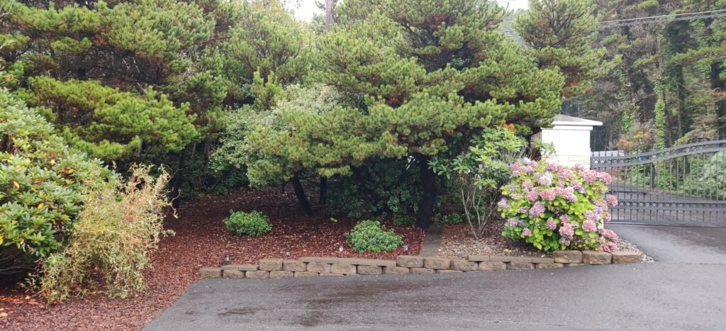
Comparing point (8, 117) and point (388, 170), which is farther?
point (388, 170)

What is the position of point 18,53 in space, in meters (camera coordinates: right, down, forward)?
(-5.27, -1.71, 6.74)

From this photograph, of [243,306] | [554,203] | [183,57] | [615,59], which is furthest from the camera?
[615,59]

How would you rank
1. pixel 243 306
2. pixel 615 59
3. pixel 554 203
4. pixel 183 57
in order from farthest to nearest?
pixel 615 59, pixel 183 57, pixel 554 203, pixel 243 306

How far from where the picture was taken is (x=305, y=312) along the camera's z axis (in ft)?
14.9

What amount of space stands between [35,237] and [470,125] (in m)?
5.35

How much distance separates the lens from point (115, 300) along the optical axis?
196 inches

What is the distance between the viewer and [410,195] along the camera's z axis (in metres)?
8.12

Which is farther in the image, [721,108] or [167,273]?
[721,108]

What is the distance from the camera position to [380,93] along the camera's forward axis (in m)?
6.58

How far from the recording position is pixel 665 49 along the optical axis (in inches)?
753

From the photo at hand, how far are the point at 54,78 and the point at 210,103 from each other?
2314mm

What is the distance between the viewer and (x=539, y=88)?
22.7 feet

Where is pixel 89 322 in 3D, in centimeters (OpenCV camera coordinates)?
(-264, 152, 427)

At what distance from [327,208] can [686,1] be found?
16.6 m

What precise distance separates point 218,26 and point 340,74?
3.98 metres

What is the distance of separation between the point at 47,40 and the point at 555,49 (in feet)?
28.7

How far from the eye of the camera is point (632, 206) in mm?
8320

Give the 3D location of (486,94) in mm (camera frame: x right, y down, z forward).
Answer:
(2026, -1168, 7270)

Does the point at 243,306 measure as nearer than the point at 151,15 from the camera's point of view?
Yes

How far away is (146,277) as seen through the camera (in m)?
6.01

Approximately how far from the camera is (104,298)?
5.05m

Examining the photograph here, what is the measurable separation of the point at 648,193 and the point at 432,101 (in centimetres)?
743
